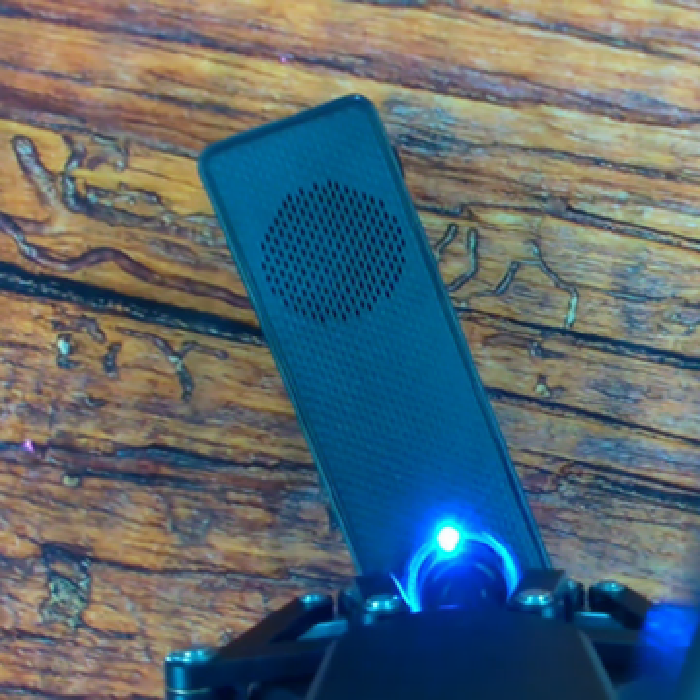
<question>How long do you think the speaker located at (304, 181) is? Roughly is fine. Tell me briefly.</question>
<answer>It comes to about 14 cm.</answer>
<question>I'd like to know the width of the speaker located at (304, 181). Roughly is fine. Tell me briefly.</question>
<answer>About 6 cm across.</answer>
<question>Please tell me the depth of the speaker located at (304, 181) as seen from the camera. Roughly is fine. Tell me briefly.</question>
<answer>It's roughly 27 cm from the lens.</answer>
